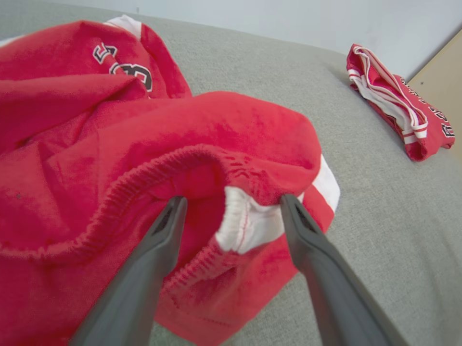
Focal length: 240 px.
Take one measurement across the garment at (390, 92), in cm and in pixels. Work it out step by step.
Real size ≈ 18.1 cm
Edge pixels: (352, 45), (437, 149)
Size in the image = √((437 − 352)² + (149 − 45)²) = 134 px
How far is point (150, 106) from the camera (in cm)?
13.1
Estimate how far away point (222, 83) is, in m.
0.223
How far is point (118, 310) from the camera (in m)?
0.056
